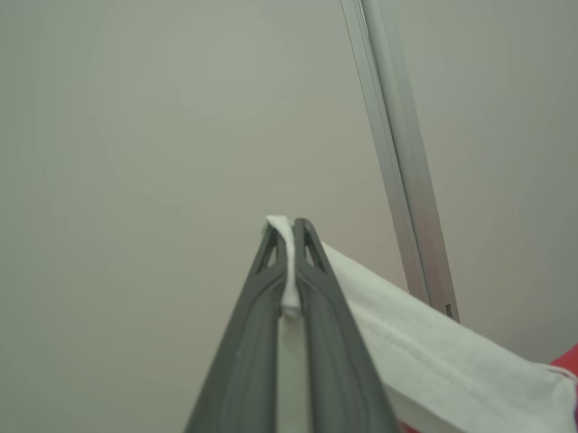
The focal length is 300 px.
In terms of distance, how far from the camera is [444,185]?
0.399m

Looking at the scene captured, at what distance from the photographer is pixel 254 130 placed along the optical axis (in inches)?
14.30

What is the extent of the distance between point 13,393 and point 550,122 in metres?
0.788

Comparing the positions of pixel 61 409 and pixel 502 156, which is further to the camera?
pixel 502 156

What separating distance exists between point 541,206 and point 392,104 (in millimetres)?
271

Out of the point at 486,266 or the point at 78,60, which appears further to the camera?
the point at 486,266

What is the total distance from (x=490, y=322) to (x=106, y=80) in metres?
0.591

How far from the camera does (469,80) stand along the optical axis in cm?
39.7

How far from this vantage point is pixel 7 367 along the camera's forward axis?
13.11 inches

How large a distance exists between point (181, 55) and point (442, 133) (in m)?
0.349

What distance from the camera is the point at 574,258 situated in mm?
430

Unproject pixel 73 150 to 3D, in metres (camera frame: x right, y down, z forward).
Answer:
(-0.244, -0.075, 0.336)

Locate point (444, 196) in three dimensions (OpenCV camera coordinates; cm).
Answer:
(21.3, -2.7, 39.9)

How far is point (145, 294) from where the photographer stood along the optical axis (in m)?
0.352

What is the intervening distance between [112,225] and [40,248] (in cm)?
8.0

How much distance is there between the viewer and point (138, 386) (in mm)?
354

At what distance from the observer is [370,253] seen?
0.388m

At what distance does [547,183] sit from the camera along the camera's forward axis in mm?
418

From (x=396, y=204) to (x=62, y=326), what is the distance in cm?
42.9

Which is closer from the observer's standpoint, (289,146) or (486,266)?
(289,146)

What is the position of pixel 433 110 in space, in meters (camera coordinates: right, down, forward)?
(0.198, -0.145, 0.394)
